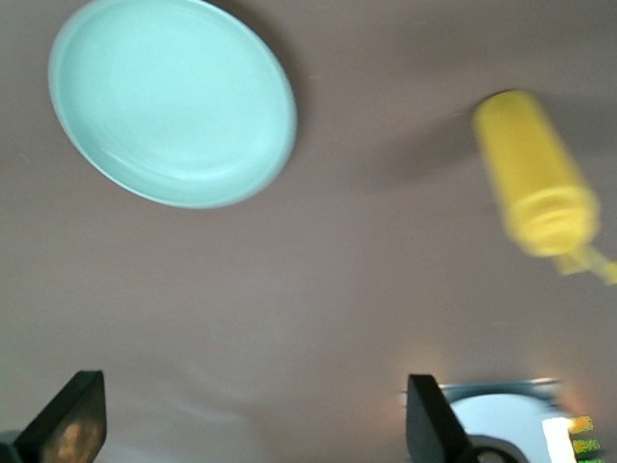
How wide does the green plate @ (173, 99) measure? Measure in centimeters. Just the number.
20.4

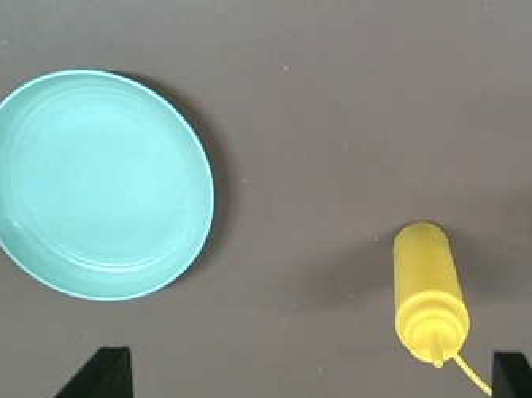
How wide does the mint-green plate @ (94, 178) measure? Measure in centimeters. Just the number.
20.0

